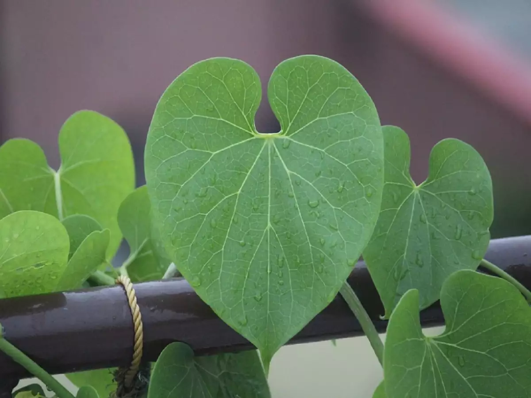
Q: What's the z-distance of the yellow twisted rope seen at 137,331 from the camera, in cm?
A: 27.4 cm
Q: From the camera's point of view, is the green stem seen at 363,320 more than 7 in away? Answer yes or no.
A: yes
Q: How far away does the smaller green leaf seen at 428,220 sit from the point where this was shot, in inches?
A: 12.1 in
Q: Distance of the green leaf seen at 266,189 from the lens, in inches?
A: 10.1 in
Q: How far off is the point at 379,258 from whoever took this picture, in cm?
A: 29.1 cm
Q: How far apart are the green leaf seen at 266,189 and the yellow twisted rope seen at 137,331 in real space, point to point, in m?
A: 0.071 m
